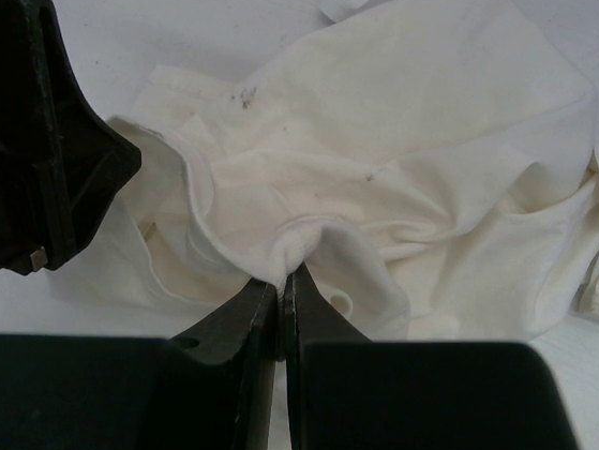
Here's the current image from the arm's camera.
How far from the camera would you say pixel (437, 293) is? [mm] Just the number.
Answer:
264
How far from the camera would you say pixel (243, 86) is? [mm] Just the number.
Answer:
294
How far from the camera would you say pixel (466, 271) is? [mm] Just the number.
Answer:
249
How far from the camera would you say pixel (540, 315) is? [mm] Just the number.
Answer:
227
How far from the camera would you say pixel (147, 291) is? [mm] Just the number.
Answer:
282
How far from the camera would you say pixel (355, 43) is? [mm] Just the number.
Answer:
271
